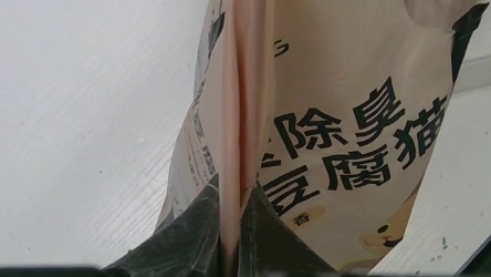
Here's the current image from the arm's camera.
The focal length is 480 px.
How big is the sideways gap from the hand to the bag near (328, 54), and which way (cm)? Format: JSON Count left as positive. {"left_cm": -2.7}
